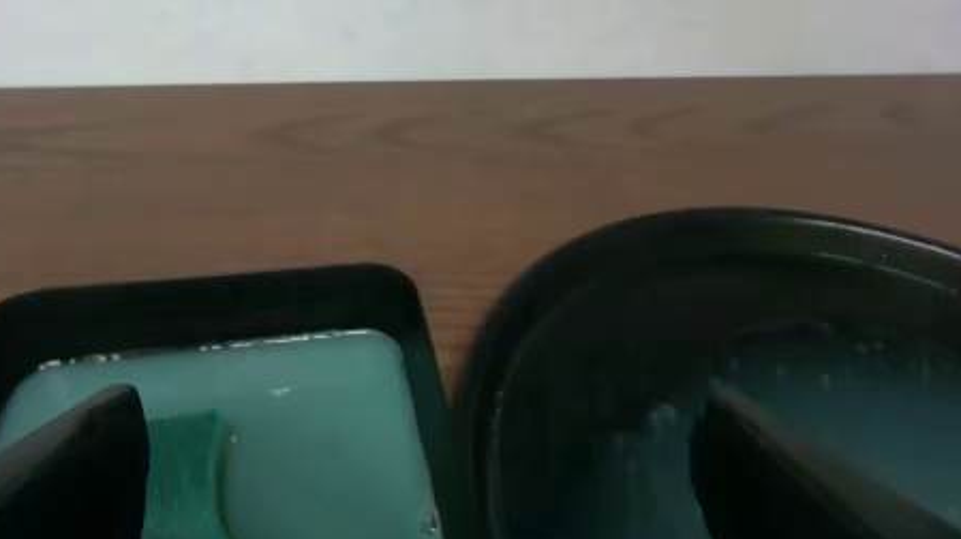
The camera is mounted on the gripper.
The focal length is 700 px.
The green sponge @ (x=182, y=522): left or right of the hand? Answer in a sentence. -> The lateral correction needed for the green sponge @ (x=182, y=522) is to the left.
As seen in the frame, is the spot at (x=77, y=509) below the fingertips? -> Yes.
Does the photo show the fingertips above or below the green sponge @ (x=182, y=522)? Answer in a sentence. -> The fingertips appear above the green sponge @ (x=182, y=522) in the photo.
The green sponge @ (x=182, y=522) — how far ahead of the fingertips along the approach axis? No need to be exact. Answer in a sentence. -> Projected onto the approach axis, the distance from the fingertips to the green sponge @ (x=182, y=522) comes to 8 cm.
